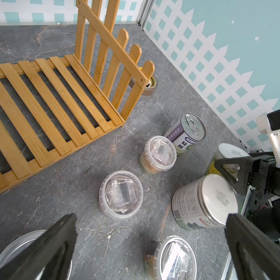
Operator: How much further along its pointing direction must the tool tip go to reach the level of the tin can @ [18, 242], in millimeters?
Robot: Around 41 mm forward.
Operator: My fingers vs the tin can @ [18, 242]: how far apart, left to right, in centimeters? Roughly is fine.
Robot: 14 cm left or so.
